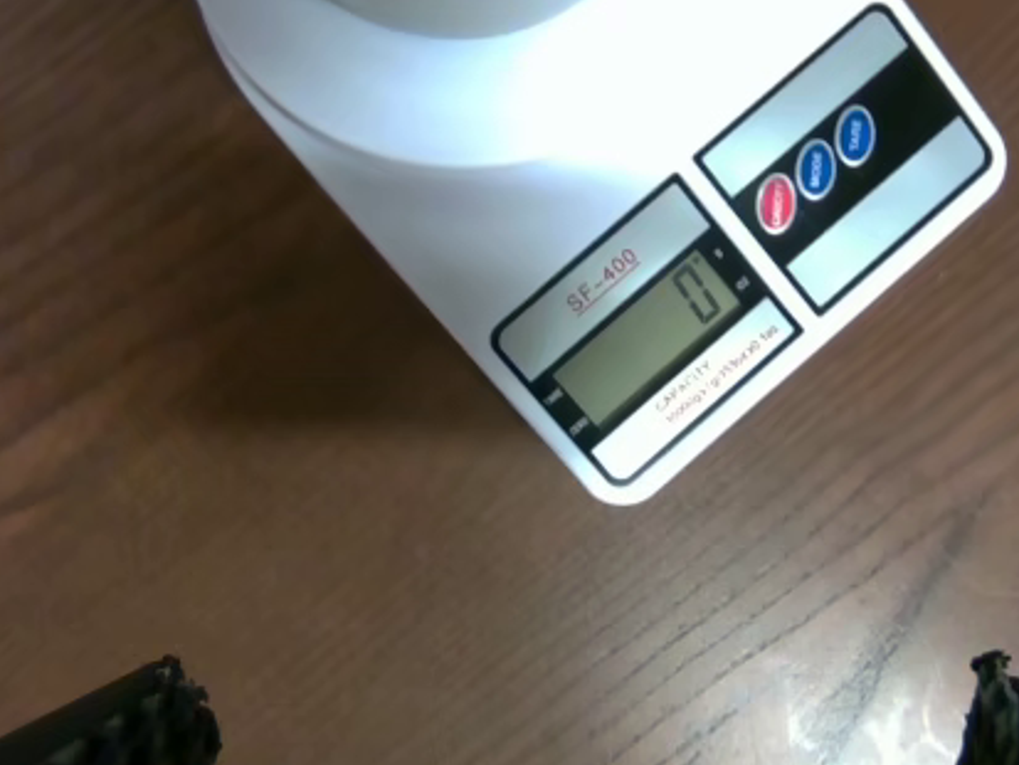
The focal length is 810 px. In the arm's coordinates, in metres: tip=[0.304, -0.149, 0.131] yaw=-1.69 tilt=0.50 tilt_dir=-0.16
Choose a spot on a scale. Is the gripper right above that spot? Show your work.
Scale: pixel (650, 173)
Going straight down, the gripper lands at: (579, 572)
Offset right in the image ~ 0.018 m
Offset up in the image ~ 0.109 m
Image right, in the arm's axes = (cos(yaw), sin(yaw)) = (cos(-1.69), sin(-1.69)) = (-0.119, -0.993)
Image up, in the arm's axes = (-sin(yaw), cos(yaw)) = (0.993, -0.119)
Move = offset right * image right + offset up * image up = 0.018 * (-0.119, -0.993) + 0.109 * (0.993, -0.119) = (0.106, -0.031) m
New position = tip + move = (0.304, -0.149) + (0.106, -0.031) = (0.410, -0.180) m
Length of the move = sqrt(0.106**2 + (-0.031)**2) = 0.110 m
Lined up (within 0.02 m)? 0.110 >= 0.02, so no
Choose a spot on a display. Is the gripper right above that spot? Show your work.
Display: pixel (677, 314)
Going straight down, the gripper lands at: (579, 572)
Offset right in the image ~ 0.026 m
Offset up in the image ~ 0.073 m
Image right, in the arm's axes = (cos(yaw), sin(yaw)) = (cos(-1.69), sin(-1.69)) = (-0.119, -0.993)
Image up, in the arm's axes = (-sin(yaw), cos(yaw)) = (0.993, -0.119)
Move = offset right * image right + offset up * image up = 0.026 * (-0.119, -0.993) + 0.073 * (0.993, -0.119) = (0.069, -0.035) m
New position = tip + move = (0.304, -0.149) + (0.069, -0.035) = (0.373, -0.184) m
Length of the move = sqrt(0.069**2 + (-0.035)**2) = 0.077 m
Lined up (within 0.02 m)? 0.077 >= 0.02, so no
